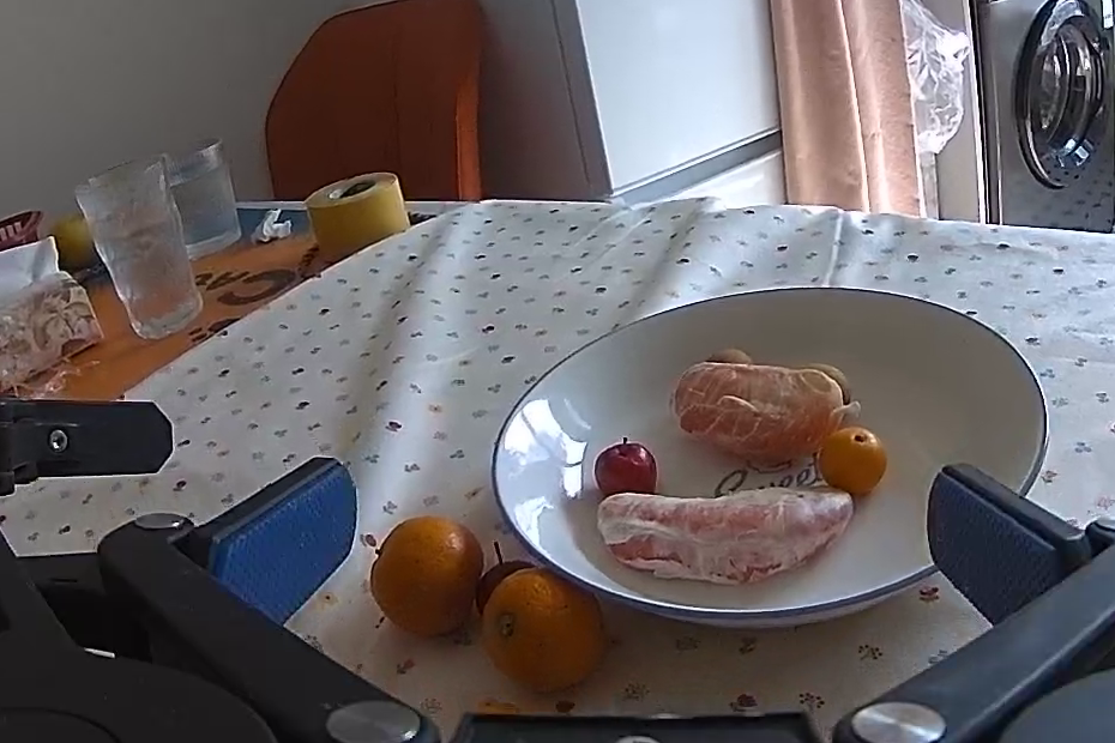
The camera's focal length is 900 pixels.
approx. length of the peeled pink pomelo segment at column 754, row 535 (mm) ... 82
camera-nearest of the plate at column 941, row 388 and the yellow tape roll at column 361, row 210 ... plate
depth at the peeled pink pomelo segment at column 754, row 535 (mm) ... 285
